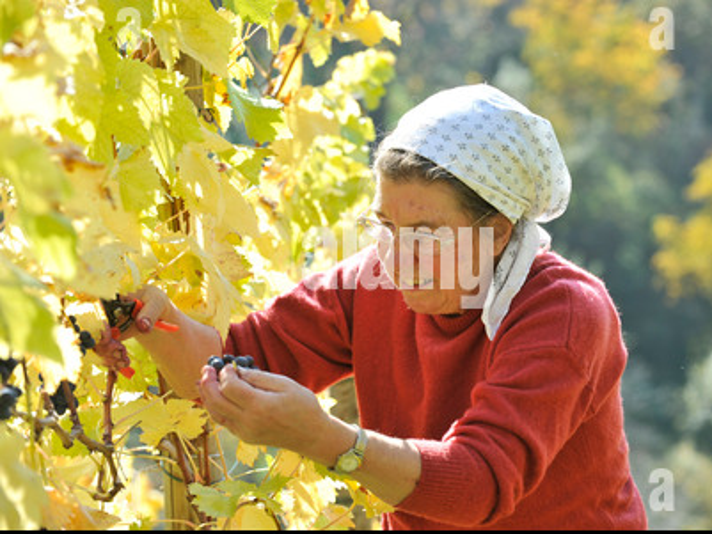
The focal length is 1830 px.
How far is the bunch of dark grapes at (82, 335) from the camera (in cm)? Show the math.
Edge pixels: (71, 315), (85, 353)
Physical span ≈ 3.2 cm
Span in the image = sqrt((85 - 71)^2 + (353 - 315)^2) = 40 px
Distance = focal length * physical span / span in the image = 1830 * 3.2 / 40 = 146.4 cm
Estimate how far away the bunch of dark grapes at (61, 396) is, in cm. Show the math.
Edge pixels: (61, 382), (61, 415)
Physical span ≈ 2.7 cm
Span in the image = 415 - 382 = 33 px
Distance = focal length * physical span / span in the image = 1830 * 2.7 / 33 = 149.7 cm
